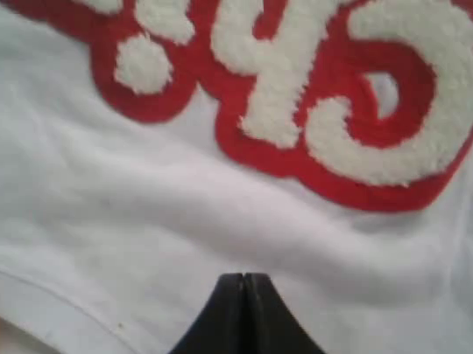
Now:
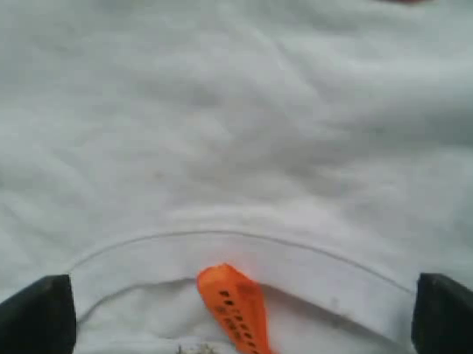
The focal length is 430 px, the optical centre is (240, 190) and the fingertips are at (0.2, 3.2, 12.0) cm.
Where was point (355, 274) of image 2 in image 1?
[75, 315]
